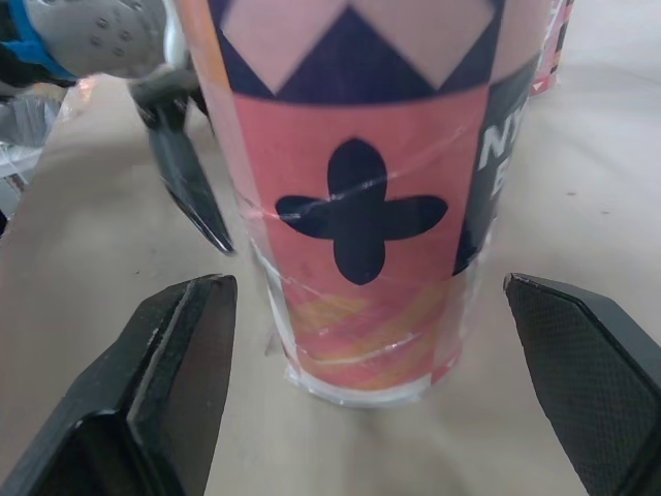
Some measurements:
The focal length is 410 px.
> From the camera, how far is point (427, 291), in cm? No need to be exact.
Roughly 8 cm from the viewpoint.
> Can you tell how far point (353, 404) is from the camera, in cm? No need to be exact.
Somewhere near 12 cm.
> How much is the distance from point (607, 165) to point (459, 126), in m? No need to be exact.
~0.17 m
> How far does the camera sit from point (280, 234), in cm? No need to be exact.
Estimated at 8 cm.
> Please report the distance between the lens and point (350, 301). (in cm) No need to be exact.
Roughly 9 cm.
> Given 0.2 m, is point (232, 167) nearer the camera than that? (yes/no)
Yes
